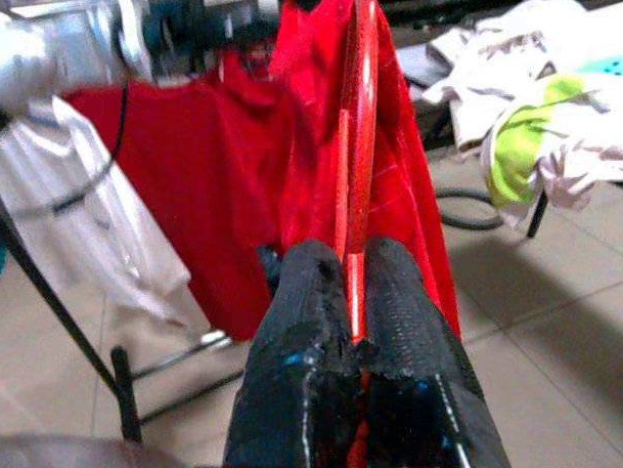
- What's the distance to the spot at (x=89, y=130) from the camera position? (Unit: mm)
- About 613 mm from the camera.
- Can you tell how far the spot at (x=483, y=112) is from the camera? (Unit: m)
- Looks like 0.622 m.
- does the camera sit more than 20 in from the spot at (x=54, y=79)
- No
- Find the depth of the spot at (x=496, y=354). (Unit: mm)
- About 1022 mm from the camera.
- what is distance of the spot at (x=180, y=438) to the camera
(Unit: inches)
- Roughly 37.5 in.
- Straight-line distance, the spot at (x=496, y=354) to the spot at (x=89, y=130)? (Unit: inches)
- Roughly 39.9 in in a straight line.
